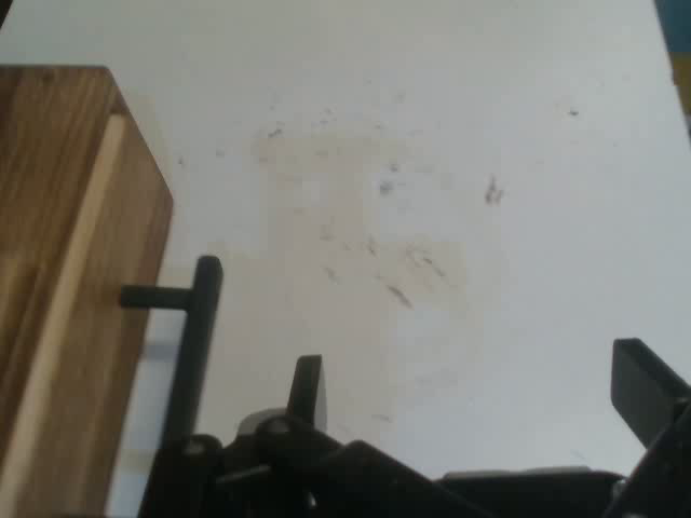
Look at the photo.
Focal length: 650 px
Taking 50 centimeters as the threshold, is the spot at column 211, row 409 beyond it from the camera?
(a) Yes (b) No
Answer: b
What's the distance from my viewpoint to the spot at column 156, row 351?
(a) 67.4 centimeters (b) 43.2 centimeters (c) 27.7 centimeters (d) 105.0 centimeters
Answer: b
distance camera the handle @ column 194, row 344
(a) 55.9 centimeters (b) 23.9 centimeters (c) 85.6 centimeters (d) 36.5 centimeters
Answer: d
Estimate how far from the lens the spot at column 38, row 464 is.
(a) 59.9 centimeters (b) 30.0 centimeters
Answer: b
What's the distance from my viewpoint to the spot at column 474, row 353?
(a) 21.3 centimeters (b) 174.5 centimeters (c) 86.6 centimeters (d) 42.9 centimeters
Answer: d
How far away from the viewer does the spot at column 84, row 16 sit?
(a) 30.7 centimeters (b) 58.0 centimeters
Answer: b
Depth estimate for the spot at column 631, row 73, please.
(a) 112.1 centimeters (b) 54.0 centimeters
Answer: b
